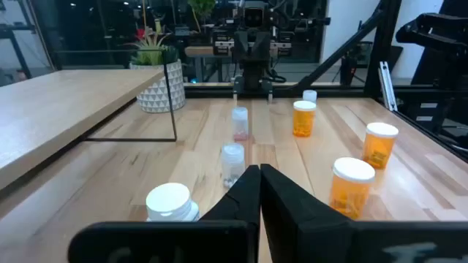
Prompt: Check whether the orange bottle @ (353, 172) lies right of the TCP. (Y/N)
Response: Y

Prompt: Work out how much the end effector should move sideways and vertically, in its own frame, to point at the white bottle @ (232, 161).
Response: left by 0.016 meters; down by 0.092 meters

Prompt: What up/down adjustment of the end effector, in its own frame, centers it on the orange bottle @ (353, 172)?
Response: down by 0.078 meters

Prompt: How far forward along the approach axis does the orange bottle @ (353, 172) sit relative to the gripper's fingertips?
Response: about 0.143 meters

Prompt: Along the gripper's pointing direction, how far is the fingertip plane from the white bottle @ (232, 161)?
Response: about 0.201 meters

